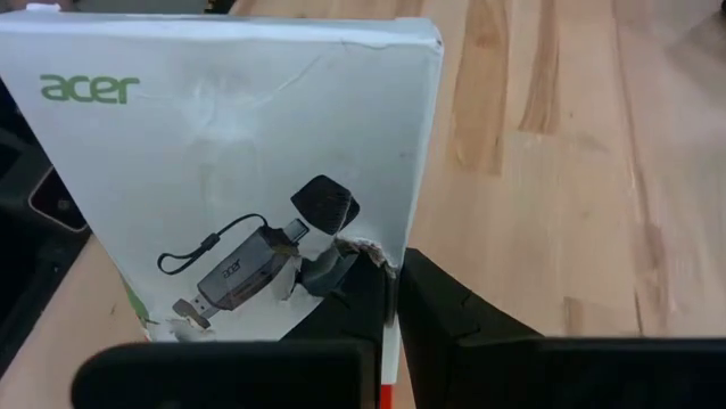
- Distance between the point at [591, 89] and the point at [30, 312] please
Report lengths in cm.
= 44.0
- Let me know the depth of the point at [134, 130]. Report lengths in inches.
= 3.1
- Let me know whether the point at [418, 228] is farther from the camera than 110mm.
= Yes.
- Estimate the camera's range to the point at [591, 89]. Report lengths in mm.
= 312
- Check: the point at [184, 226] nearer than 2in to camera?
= No.
